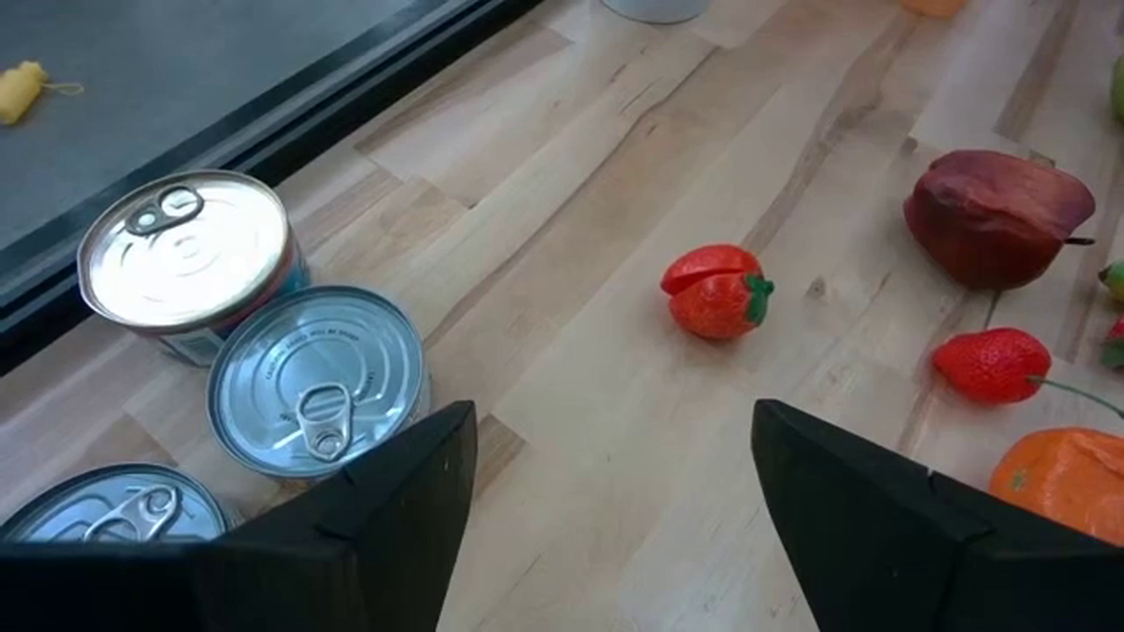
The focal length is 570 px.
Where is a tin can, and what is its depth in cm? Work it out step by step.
Position in the image: (318, 376)
Opposite edges: (219, 437), (410, 323)
Span in the image = sqrt((410 - 219)^2 + (437 - 323)^2) = 222 px
Physical span ≈ 8.4 cm
Distance = focal length * physical span / span in the image = 570 * 8.4 / 222 = 21.6 cm
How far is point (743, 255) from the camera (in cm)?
26.6
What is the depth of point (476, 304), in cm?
29.0
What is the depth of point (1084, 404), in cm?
28.1
